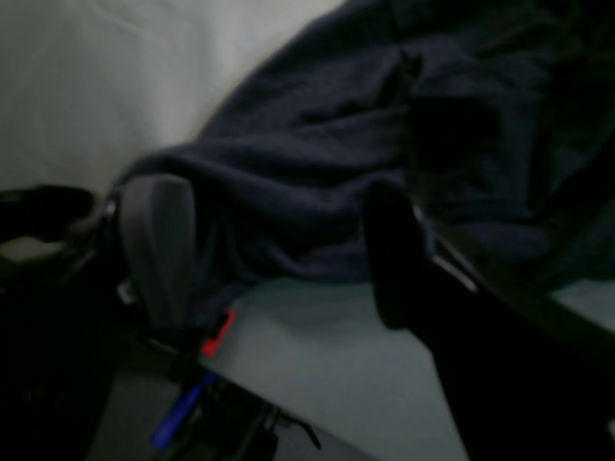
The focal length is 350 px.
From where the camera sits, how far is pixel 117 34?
283mm

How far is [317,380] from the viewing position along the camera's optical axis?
220 millimetres

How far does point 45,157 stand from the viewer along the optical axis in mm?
258

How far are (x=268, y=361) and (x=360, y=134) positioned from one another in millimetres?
156

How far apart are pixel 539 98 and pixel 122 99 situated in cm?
30.2

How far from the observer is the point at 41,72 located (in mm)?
275

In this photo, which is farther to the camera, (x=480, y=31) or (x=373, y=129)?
(x=480, y=31)

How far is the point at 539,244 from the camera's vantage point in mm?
215

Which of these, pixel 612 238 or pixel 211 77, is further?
pixel 211 77

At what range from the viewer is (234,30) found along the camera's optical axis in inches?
11.16

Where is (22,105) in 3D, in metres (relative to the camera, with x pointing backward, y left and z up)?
(-0.268, 0.235, 0.103)

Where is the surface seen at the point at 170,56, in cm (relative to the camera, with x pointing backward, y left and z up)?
(-27.8, 11.3, 14.2)

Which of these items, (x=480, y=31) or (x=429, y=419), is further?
(x=480, y=31)

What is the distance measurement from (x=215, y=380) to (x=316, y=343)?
73mm

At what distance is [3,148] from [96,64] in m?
0.101

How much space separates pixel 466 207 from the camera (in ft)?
0.702

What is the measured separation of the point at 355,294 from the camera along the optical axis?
0.762 ft

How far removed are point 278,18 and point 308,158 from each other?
0.151 meters

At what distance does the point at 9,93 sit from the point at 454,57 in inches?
13.87

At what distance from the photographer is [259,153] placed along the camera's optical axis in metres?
0.210

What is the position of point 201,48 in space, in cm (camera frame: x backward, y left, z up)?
(-28.0, 8.7, 14.8)
